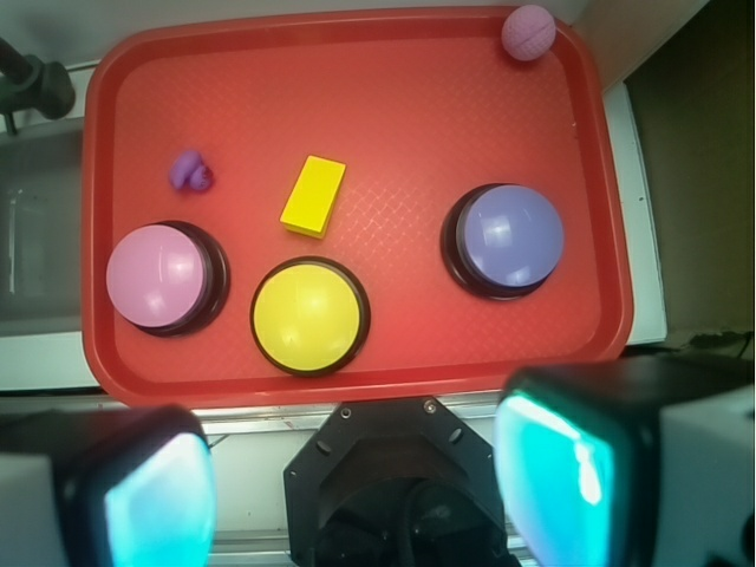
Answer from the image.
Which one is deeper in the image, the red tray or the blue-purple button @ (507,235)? the red tray
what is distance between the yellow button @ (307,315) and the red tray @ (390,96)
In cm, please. 19.6 cm
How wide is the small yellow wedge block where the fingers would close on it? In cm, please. 3.3 cm
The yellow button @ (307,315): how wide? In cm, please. 8.0 cm
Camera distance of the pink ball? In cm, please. 29.4 cm
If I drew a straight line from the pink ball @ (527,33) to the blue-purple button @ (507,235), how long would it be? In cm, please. 17.1 cm
